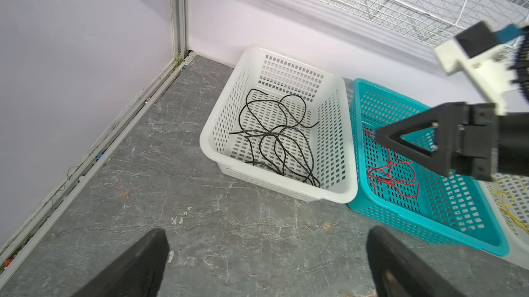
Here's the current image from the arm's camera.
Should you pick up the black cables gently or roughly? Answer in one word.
Gently
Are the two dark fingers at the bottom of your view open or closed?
The gripper is open, with a wide gap between its fingers.
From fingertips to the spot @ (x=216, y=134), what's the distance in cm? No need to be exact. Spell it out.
Twenty-eight centimetres
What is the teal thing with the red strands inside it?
It is a plastic basket.
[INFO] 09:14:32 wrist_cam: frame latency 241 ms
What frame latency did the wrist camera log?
241 ms
